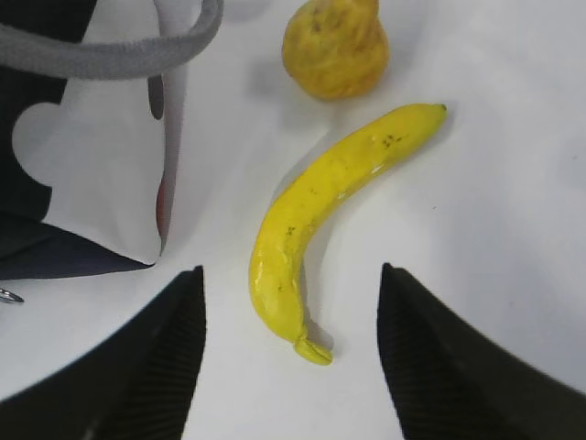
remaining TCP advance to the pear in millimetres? 201 millimeters
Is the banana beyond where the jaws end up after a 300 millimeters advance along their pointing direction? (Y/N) N
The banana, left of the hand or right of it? right
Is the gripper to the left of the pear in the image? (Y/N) Y
